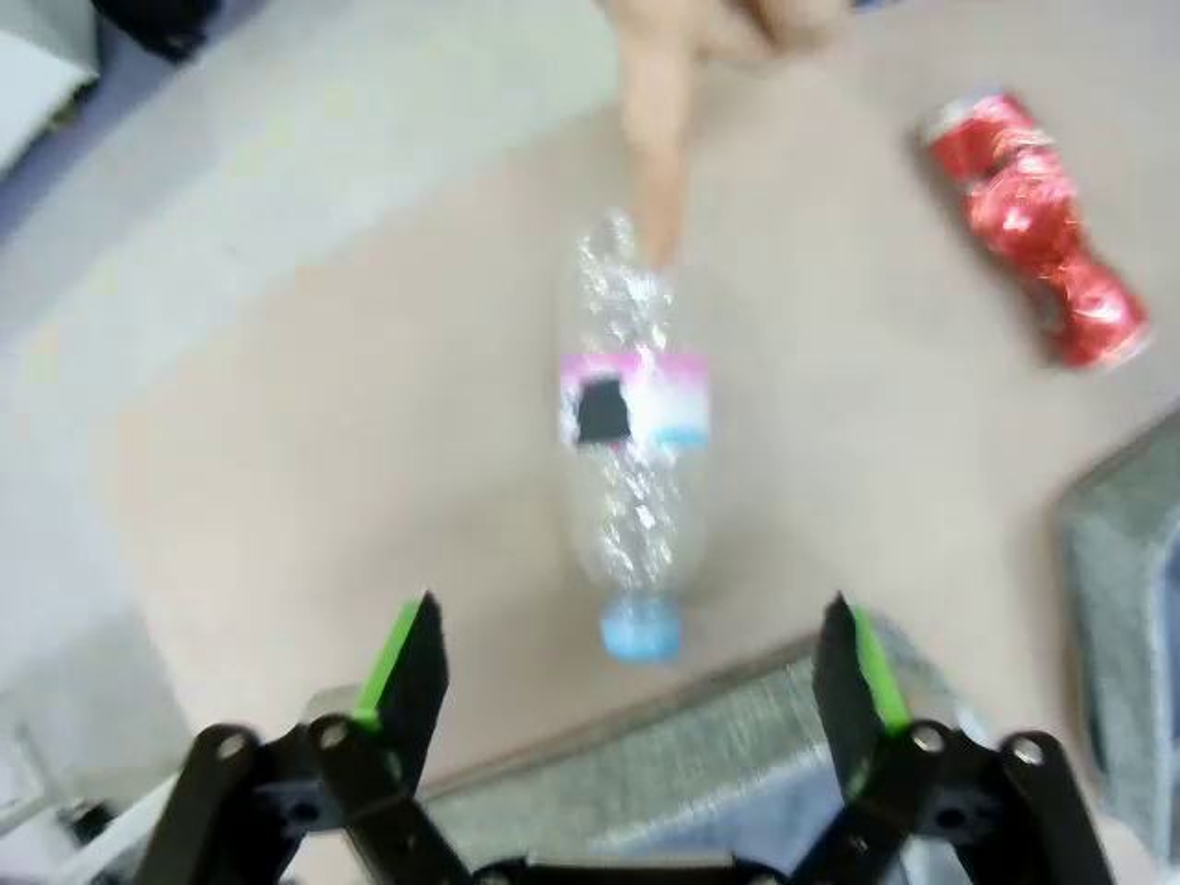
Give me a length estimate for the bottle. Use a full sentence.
From one end to the other, the bottle is roughly 0.166 m.
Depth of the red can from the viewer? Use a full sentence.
Relative to the camera, the red can sits at a depth of 0.223 m.
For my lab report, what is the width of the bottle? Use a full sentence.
A grasp on the bottle requires a jaw opening of about 0.054 m.
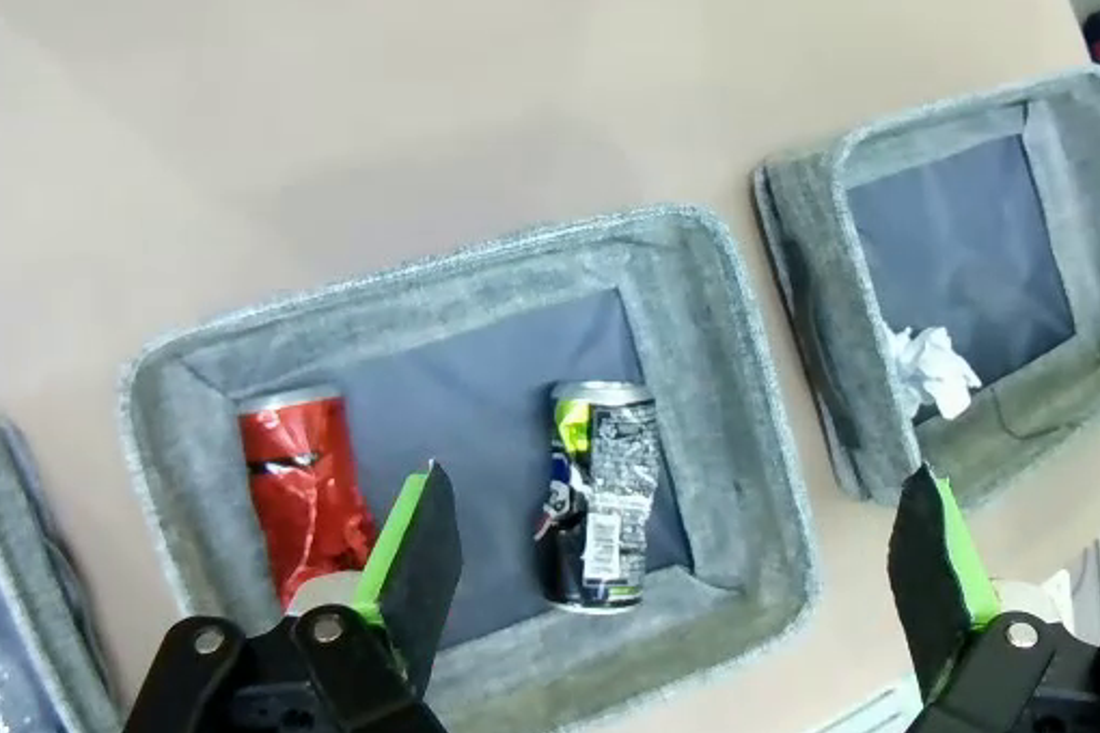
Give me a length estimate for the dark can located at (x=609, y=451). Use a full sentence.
From one end to the other, the dark can located at (x=609, y=451) is roughly 0.113 m.
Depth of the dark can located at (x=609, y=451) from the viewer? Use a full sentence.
Relative to the camera, the dark can located at (x=609, y=451) sits at a depth of 0.375 m.
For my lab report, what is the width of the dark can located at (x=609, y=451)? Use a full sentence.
A grasp on the dark can located at (x=609, y=451) requires a jaw opening of about 0.053 m.
